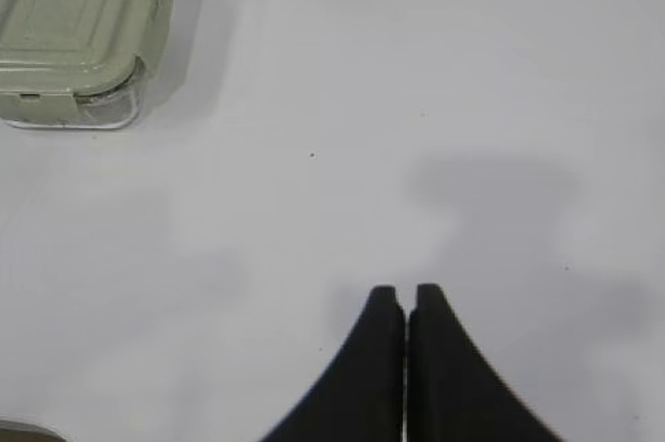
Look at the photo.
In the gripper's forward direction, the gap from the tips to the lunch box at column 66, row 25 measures 0.304 m.
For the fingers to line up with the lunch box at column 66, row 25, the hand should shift 0.191 m left.
